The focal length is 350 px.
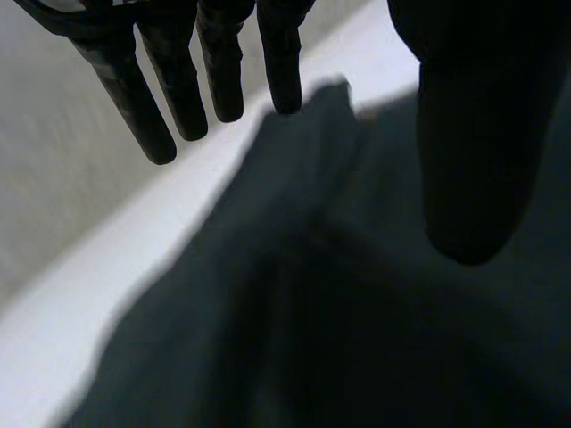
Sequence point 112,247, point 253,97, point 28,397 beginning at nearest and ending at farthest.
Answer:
1. point 28,397
2. point 112,247
3. point 253,97

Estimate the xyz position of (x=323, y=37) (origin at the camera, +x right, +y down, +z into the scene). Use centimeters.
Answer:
(9.0, -43.9, 84.8)

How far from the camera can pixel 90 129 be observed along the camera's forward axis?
65.2 cm

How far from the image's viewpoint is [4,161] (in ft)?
1.969

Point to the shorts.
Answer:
(313,312)

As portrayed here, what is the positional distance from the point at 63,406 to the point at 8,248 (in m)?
0.433

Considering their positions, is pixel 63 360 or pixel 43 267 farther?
pixel 43 267

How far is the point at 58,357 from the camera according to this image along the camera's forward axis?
414mm

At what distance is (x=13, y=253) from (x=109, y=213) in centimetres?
17.6

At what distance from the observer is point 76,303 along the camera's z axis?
0.496 metres

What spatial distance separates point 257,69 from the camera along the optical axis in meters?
0.783

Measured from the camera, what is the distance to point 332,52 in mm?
722

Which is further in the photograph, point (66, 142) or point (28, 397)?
point (66, 142)

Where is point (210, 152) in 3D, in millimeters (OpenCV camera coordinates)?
(-143, -120, 656)

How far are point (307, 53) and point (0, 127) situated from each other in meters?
0.635

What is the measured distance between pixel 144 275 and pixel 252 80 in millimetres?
526

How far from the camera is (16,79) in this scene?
58.0cm

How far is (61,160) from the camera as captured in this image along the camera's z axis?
64.1 centimetres
